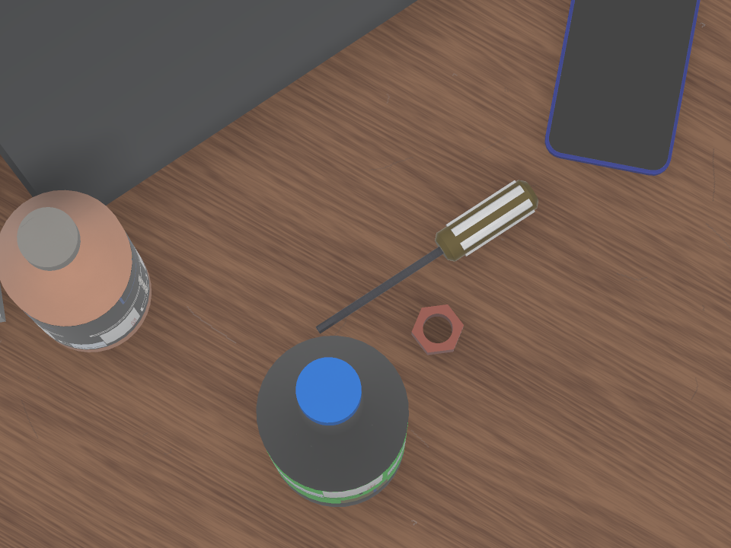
Q1. Which is the closer of the two, the screwdriver at column 461, row 237 or the bottle at column 333, row 419?
A1. bottle

Q2. For this image, is the nut at column 442, row 313 less than 3 m away from the camera? True or false?
A2. true

Q3. camera to the spot at pixel column 241, row 52 distance pls
I need it in m.
A3. 1.44

